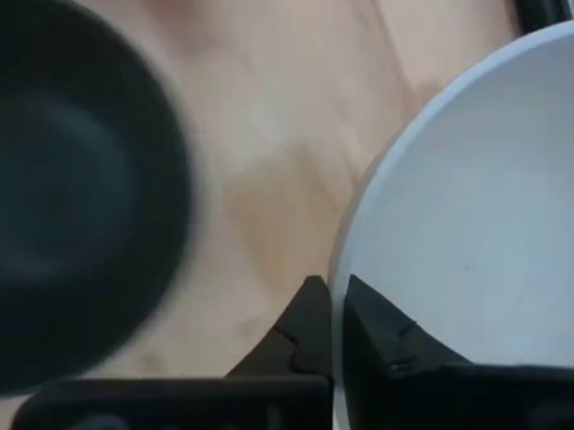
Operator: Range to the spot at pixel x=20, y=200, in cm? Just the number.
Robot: 20.2
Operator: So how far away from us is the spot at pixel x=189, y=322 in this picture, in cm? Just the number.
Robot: 23.5
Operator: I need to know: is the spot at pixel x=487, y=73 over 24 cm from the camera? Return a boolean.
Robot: False
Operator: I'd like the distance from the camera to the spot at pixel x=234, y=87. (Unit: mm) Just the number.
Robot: 236
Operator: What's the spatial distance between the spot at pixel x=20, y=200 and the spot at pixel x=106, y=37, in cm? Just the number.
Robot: 9.4
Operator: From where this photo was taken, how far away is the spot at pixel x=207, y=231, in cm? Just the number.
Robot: 23.6
